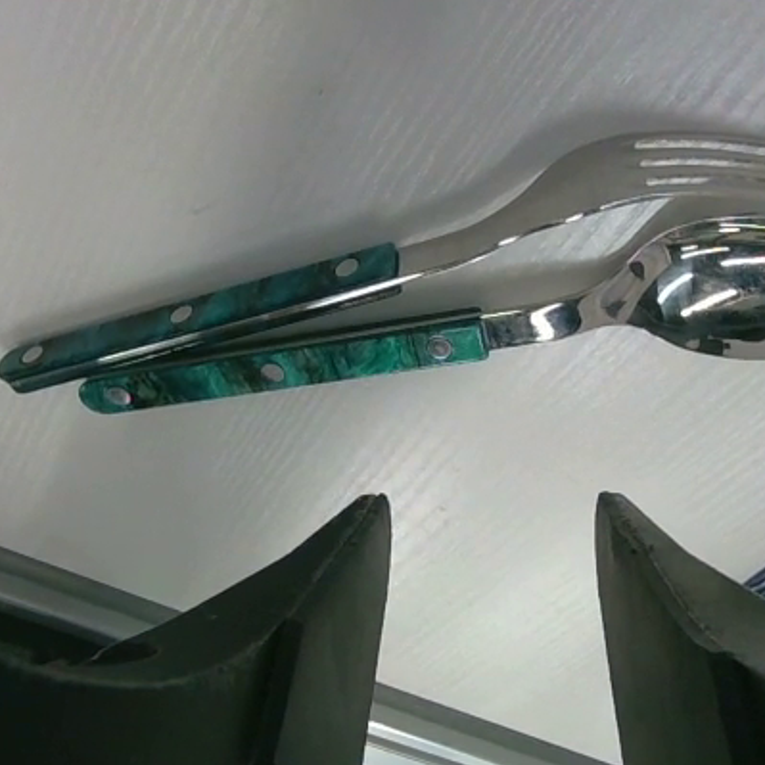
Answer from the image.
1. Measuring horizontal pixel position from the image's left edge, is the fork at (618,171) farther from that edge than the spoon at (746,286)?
no
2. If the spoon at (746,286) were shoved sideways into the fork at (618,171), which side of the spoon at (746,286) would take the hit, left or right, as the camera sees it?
left
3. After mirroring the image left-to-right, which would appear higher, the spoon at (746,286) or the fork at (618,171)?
the fork
